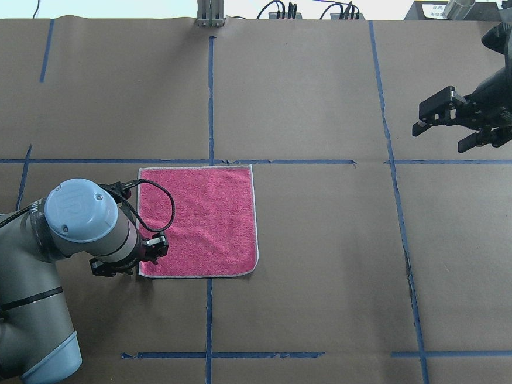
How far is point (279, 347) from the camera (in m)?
0.763
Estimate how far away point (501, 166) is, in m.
0.895
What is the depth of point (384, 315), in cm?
78.6
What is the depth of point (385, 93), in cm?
96.4
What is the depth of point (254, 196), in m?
0.868
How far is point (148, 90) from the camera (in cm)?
96.6
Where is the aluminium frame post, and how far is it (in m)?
(210, 13), 0.992 m
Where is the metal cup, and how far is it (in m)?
(454, 10), 1.079 m
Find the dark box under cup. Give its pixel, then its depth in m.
(447, 10), 1.088 m
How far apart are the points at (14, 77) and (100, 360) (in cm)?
68.8
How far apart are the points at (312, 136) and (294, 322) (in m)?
0.413
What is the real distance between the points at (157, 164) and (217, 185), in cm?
14.2
